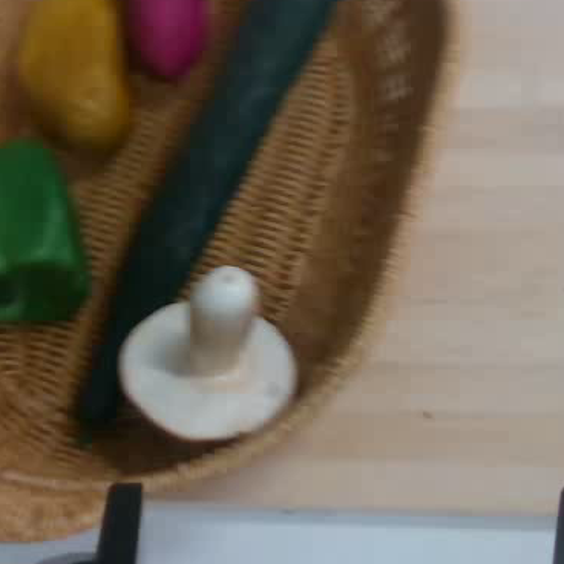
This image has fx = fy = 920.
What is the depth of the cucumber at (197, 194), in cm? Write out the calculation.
Actual size: about 3.4 cm
Endpoints: (163, 176), (227, 209)
Size in pixels = sqrt((227 - 163)^2 + (209 - 176)^2) = 72 px
Distance from the camera = focal length * actual size / size in pixels = 920 * 3.4 / 72 = 43.4 cm
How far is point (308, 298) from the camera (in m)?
0.456
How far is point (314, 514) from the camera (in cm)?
43.1
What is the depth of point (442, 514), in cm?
42.6
